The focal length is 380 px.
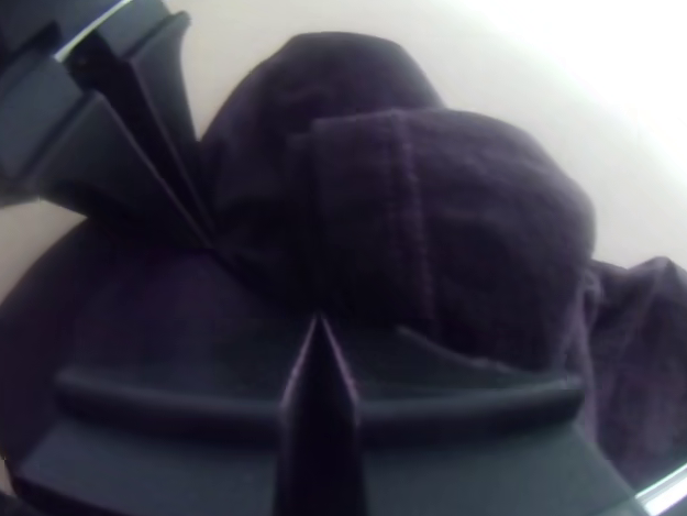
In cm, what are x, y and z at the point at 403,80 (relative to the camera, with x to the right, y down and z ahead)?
(2.3, -6.6, 12.9)

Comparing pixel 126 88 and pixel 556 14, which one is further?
pixel 556 14

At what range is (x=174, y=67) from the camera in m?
0.10

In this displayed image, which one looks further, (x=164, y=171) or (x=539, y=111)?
(x=539, y=111)

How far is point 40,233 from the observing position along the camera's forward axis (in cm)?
14.4

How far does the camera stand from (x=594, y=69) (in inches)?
8.13

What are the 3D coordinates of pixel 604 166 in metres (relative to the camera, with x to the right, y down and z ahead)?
(0.145, -0.046, 0.169)

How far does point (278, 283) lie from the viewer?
11.8 cm

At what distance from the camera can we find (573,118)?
0.18 meters

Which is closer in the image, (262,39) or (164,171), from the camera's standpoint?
(164,171)

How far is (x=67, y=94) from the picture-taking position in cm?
6.7

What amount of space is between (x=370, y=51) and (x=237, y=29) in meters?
0.13

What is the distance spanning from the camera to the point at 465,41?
0.682ft

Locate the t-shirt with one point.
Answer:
[485, 232]

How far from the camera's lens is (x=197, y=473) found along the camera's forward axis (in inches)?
1.32

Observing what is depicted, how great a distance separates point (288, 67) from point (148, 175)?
0.240ft

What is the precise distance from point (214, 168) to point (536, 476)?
135mm

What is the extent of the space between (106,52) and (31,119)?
3.2cm
